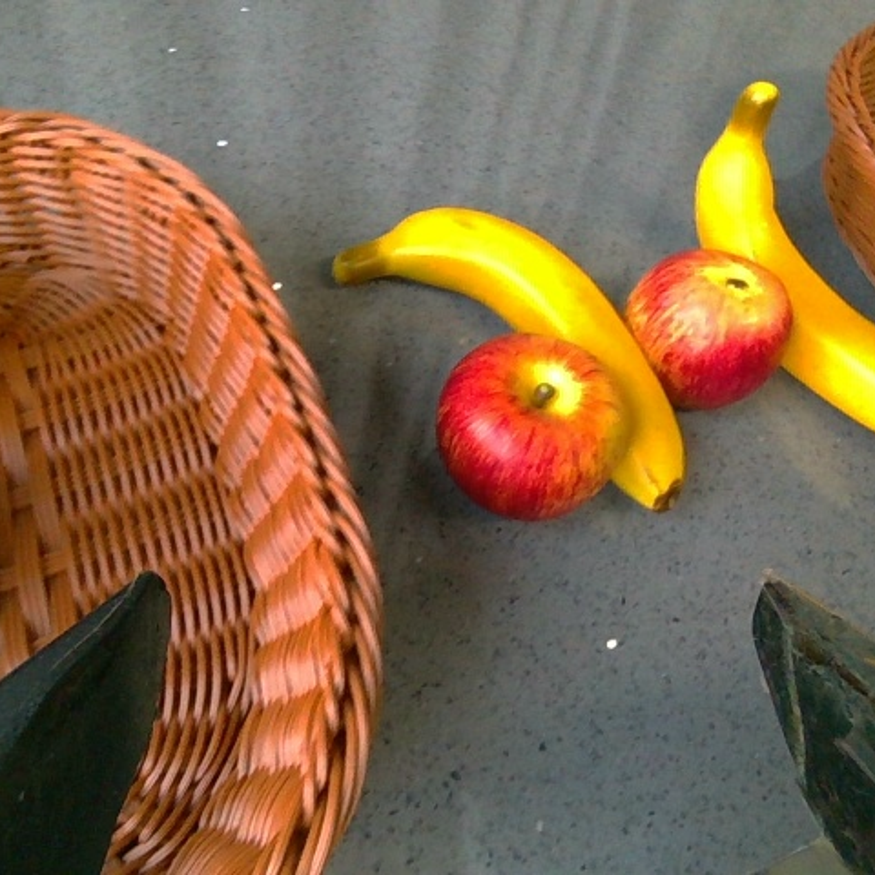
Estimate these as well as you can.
Is the separation between the apple seen at (531,418) and the tool tip below 9 centimetres?
A: No
B: Yes
A: No
Determine the left-right offset of the wicker basket seen at (110,418) from the fingertips.
A: left by 11.8 centimetres
B: right by 11.8 centimetres
A: left by 11.8 centimetres
To center the gripper on the banana seen at (839,354), go left or right?
A: left
B: right
B: right
Range to the wicker basket seen at (110,418)?
A: 9.4 centimetres
B: 16.3 centimetres
C: 5.4 centimetres
D: 28.5 centimetres
D: 28.5 centimetres
